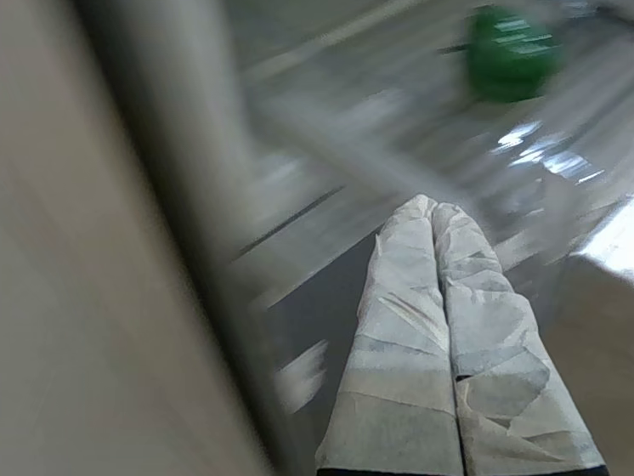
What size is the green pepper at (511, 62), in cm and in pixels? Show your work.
Real size ≈ 8.4 cm
Endpoints: (469, 41), (546, 81)
Apparent size = √((546 − 469)² + (81 − 41)²) = 87 px
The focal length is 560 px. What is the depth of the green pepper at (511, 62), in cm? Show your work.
Depth = focal length × real size / apparent size = 560 × 8.4 / 87 = 54.1 cm
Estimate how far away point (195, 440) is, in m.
0.679
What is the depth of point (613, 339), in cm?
134.6
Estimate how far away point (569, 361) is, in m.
1.308
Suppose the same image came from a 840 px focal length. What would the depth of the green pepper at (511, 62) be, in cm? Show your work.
Depth = focal length × real size / apparent size = 840 × 8.4 / 87 = 81.1 cm
